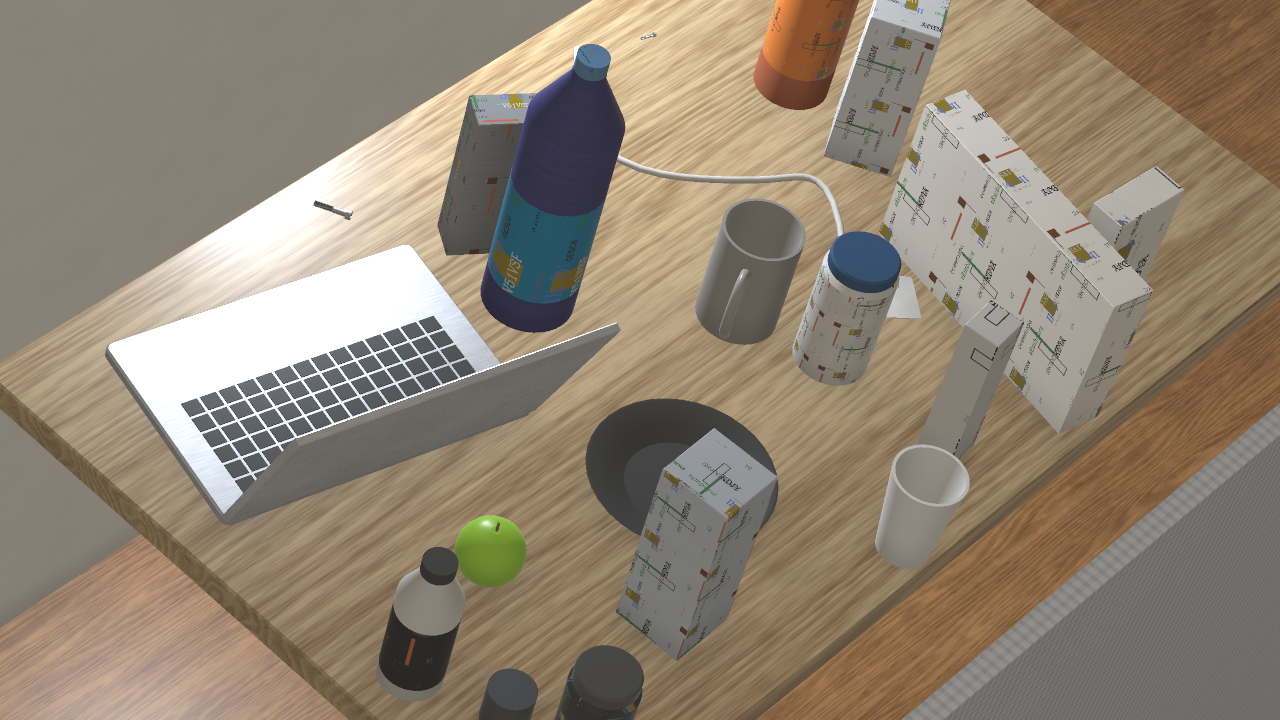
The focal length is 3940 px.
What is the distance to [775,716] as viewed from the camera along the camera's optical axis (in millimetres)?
4200

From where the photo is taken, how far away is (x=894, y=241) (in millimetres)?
3762

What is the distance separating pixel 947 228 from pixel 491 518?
22.93 inches

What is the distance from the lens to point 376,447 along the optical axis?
3.351 m

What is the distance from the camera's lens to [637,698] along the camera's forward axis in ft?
10.620

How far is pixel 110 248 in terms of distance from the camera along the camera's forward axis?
3730 millimetres

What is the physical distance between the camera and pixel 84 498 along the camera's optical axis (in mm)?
4026

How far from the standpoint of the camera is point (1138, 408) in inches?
146.82

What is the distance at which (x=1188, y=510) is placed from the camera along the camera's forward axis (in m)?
3.036

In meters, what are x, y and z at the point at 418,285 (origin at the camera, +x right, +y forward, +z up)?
(-0.202, 3.592, 0.068)

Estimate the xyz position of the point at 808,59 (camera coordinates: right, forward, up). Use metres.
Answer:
(0.163, 3.821, 0.292)

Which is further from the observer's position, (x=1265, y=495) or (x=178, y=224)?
(x=178, y=224)

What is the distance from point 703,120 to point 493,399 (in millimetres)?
552

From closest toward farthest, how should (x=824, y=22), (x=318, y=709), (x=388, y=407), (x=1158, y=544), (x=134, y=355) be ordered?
(x=1158, y=544) < (x=388, y=407) < (x=134, y=355) < (x=824, y=22) < (x=318, y=709)

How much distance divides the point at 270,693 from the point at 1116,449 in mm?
1082

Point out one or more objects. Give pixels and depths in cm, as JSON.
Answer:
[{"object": "box", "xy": [1015, 258], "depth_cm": 361.8}, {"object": "laptop", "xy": [327, 374], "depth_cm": 349.6}]

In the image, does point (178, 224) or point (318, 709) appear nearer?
point (178, 224)

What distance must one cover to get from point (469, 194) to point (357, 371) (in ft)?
0.666
